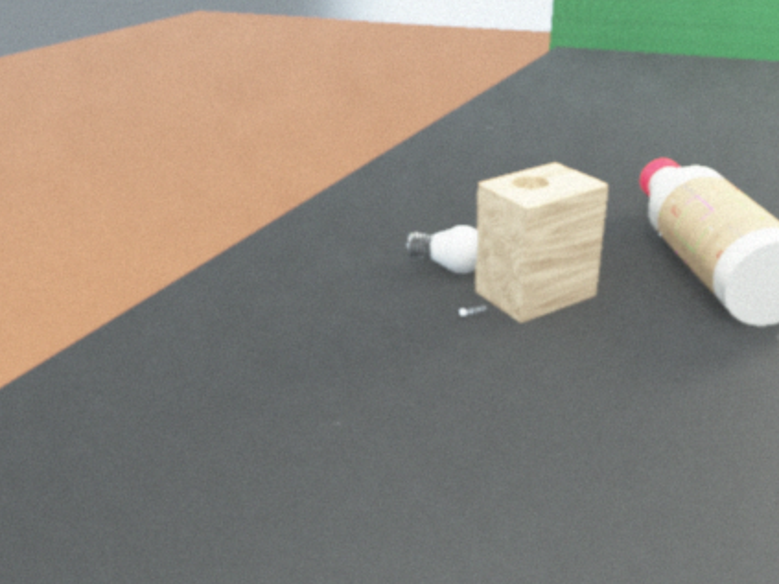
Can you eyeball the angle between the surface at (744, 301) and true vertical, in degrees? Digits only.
0
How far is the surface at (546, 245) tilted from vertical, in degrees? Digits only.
0
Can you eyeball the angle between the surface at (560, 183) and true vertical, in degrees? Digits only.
90
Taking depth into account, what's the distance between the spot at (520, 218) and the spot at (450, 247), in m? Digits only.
0.08
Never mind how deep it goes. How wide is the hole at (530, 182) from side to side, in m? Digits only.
0.02
